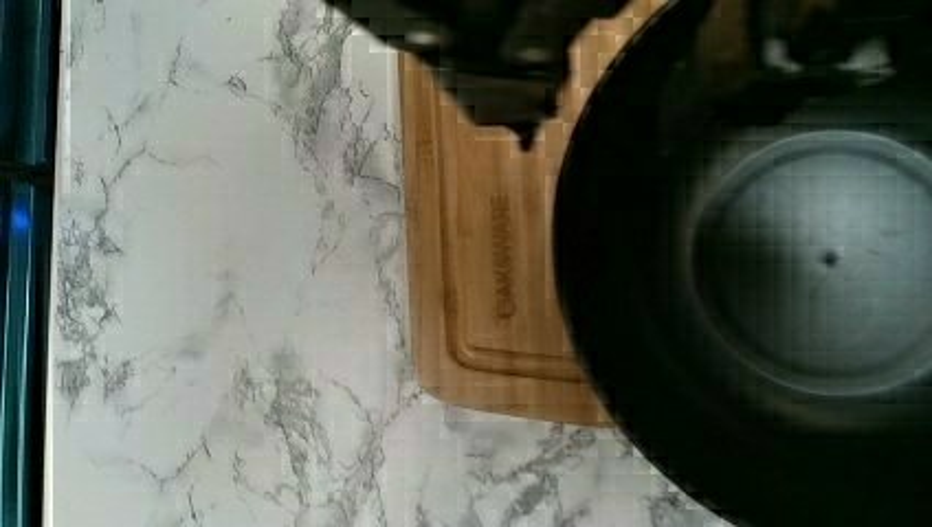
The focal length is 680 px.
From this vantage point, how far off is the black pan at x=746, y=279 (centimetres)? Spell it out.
twenty-four centimetres

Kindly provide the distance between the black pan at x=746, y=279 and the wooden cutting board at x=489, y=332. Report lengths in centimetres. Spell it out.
ten centimetres

